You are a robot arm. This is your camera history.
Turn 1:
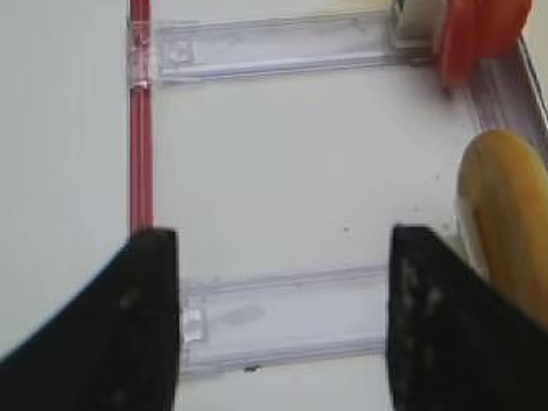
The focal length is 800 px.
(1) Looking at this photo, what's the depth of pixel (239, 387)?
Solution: 0.331m
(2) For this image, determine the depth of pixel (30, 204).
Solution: 0.366m
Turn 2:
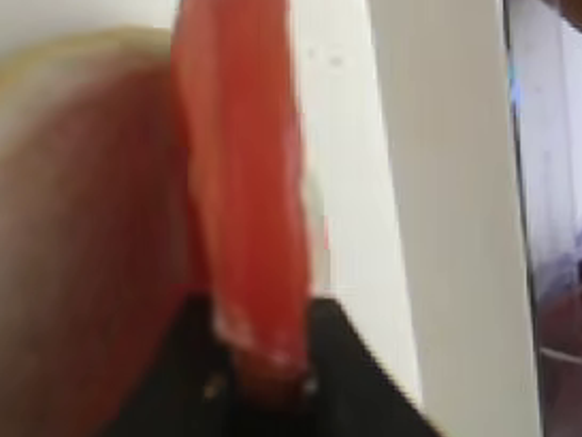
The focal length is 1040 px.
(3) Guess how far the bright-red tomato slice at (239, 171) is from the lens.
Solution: 0.097m
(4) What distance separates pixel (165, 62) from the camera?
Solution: 0.138m
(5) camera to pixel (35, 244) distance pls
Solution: 0.128m
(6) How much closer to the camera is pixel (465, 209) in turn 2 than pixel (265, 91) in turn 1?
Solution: 0.183m
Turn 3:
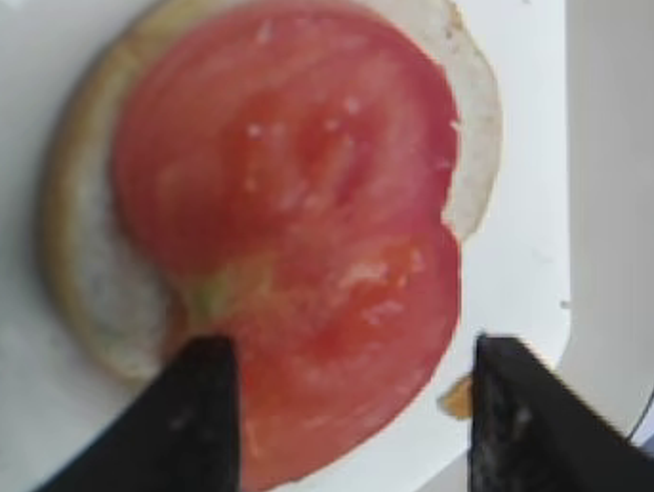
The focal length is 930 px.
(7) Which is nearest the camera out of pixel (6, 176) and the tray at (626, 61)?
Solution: pixel (6, 176)
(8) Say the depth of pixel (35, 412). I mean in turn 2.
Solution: 0.132m
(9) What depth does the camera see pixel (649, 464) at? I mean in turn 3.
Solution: 0.086m
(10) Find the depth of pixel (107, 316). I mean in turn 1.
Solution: 0.091m
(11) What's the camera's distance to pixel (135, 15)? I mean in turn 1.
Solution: 0.414m
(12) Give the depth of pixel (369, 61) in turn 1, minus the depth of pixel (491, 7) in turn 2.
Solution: 0.213m
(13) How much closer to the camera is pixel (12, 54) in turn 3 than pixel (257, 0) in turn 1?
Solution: 0.289m
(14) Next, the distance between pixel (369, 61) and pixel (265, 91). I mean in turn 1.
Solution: 0.055m
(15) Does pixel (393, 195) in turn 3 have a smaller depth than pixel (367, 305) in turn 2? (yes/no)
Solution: yes
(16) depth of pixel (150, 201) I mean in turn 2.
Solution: 0.137m
